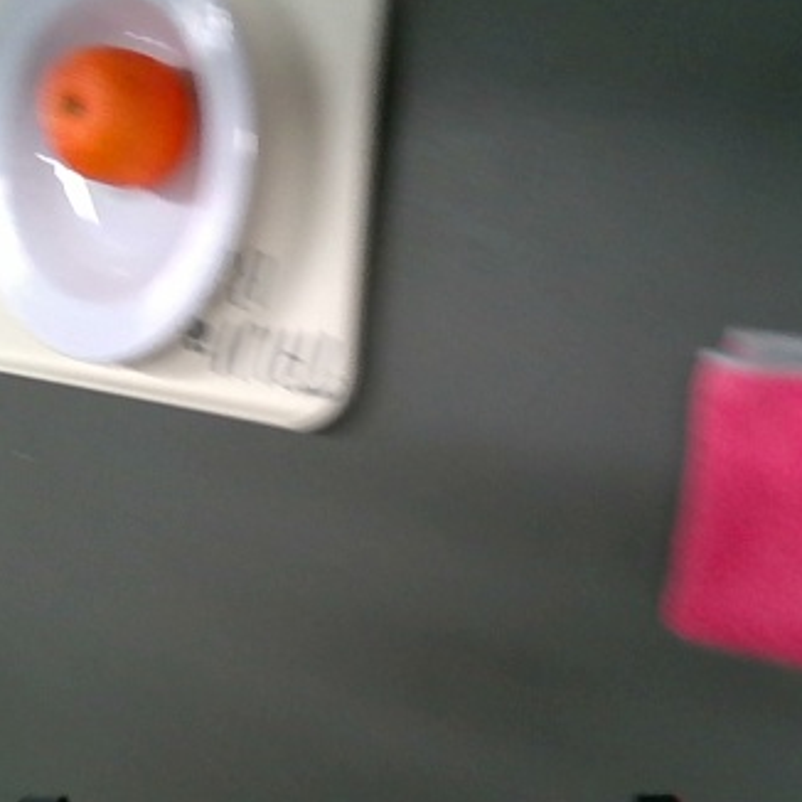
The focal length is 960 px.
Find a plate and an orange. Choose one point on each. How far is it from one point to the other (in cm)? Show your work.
Plate: pixel (6, 225), depth ≈ 58.7 cm
Orange: pixel (121, 116), depth ≈ 46.5 cm
Difference across the image ≈ 10.9 cm
Depth difference = 58.7 − 46.5 = 12.2 cm
Distance = √(difference across the image² + depth difference²) = √(10.9² + 12.2²) = 16.4 cm
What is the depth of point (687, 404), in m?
0.383
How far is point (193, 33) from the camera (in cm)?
47.0
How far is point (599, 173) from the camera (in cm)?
39.0
